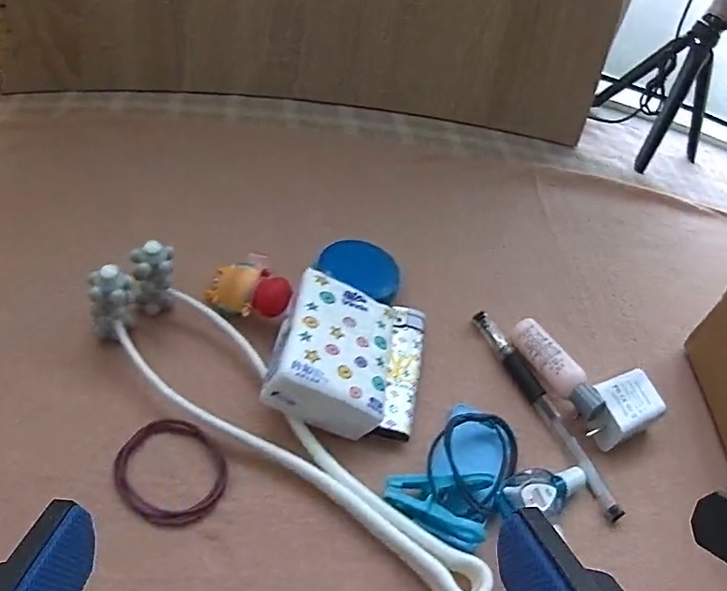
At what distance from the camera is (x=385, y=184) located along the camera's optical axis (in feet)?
1.389

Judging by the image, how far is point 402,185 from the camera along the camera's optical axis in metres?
0.428

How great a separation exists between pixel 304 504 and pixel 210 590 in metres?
0.059

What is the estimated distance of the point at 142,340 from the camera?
0.943ft

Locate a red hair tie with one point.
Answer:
[170,470]

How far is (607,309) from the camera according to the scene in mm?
389

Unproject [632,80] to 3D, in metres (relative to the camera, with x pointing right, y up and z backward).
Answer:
(0.311, 0.248, -0.578)

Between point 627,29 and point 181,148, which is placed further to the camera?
point 627,29

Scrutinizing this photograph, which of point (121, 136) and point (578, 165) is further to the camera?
point (578, 165)

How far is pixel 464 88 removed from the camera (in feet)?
1.640

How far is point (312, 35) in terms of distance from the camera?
45.2 centimetres

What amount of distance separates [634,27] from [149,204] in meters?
0.603

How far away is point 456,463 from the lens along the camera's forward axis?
0.274 meters

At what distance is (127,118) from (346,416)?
31.3cm

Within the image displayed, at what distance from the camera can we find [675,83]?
525 mm

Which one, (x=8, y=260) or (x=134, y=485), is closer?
(x=134, y=485)

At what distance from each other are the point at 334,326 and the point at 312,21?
0.298 meters

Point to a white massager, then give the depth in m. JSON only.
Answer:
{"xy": [359, 504], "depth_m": 0.245}

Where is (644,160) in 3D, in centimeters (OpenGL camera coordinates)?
(30.3, 14.8, -55.6)
